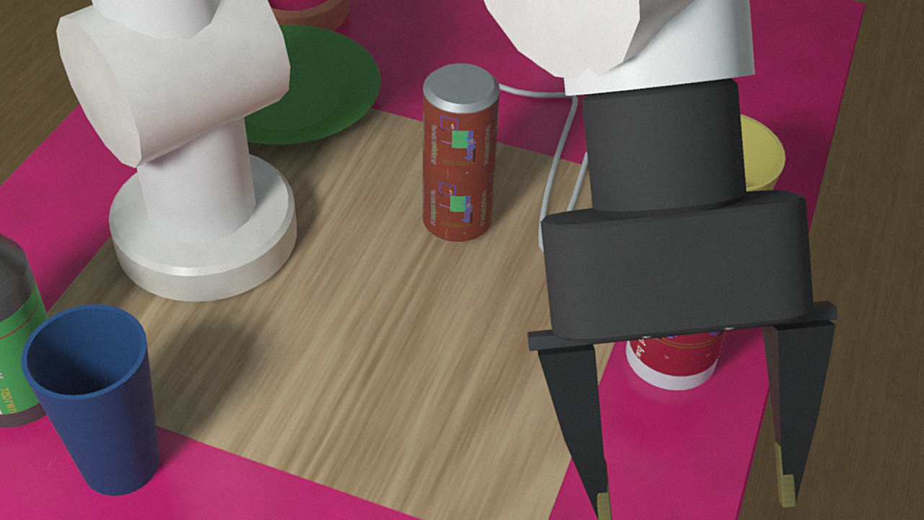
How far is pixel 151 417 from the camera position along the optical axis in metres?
0.71

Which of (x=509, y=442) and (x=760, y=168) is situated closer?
(x=509, y=442)

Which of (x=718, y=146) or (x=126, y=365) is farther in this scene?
(x=126, y=365)

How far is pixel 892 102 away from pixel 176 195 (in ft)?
6.17

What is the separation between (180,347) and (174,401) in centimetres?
4.6

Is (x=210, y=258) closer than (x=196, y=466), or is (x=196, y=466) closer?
(x=196, y=466)

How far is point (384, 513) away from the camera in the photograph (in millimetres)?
733

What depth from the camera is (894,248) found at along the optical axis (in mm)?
2061

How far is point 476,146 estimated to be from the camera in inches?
32.32

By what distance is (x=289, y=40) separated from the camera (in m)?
1.04

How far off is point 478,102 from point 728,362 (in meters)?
0.25

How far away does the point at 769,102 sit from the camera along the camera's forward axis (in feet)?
3.35

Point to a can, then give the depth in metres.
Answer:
(459, 152), 0.822 metres

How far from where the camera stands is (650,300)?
47.9 centimetres

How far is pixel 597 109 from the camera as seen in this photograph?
48.1cm

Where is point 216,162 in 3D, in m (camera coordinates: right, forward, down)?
(-0.165, 0.793, -0.066)

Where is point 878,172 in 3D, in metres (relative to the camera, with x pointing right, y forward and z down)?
(0.775, 2.196, -0.162)

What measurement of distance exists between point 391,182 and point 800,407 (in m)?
0.49
